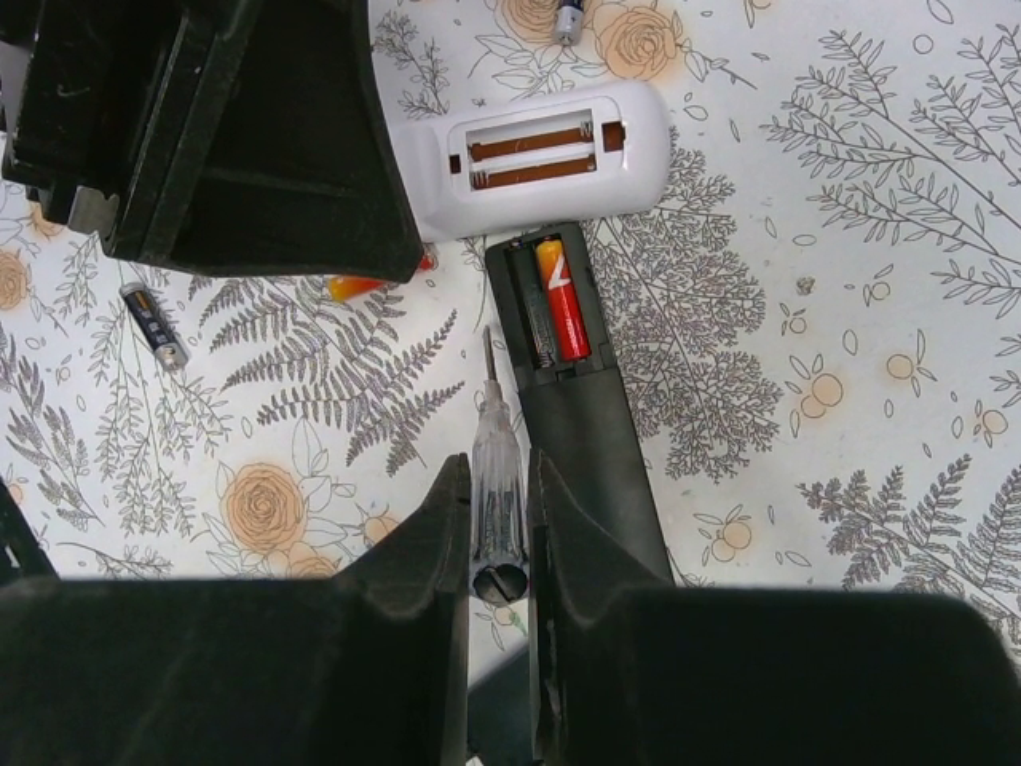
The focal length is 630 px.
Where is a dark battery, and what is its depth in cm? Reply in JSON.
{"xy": [139, 302], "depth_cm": 27.1}
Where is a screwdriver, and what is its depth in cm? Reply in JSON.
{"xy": [498, 570], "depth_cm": 11.8}
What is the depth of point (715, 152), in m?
0.22
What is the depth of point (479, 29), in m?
0.24
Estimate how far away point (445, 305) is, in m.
0.25
